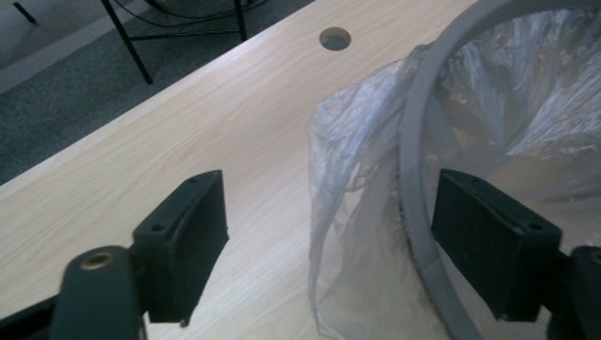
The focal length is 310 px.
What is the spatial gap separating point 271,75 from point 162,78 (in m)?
1.004

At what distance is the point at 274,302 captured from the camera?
1.106 ft

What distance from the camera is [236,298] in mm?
339

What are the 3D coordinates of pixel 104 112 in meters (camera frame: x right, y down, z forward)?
(-0.790, -0.232, 1.227)

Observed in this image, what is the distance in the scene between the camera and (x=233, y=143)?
0.412 metres

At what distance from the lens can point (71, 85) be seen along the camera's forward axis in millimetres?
1284

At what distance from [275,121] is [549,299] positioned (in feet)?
1.252

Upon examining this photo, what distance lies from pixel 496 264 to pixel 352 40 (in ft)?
1.539

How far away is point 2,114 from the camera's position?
124.0 centimetres

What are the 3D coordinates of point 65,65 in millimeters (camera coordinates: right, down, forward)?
(-1020, -454, 1323)

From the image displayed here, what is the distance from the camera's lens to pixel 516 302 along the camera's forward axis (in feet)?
0.231

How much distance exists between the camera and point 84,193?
0.386 meters

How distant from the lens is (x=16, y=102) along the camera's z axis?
126.0cm

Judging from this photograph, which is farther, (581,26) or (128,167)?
(128,167)

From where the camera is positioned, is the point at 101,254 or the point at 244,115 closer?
the point at 101,254

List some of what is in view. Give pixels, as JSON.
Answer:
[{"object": "ring", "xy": [418, 177]}]

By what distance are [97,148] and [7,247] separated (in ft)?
0.491

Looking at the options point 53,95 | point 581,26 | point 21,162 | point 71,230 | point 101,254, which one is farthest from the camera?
point 53,95
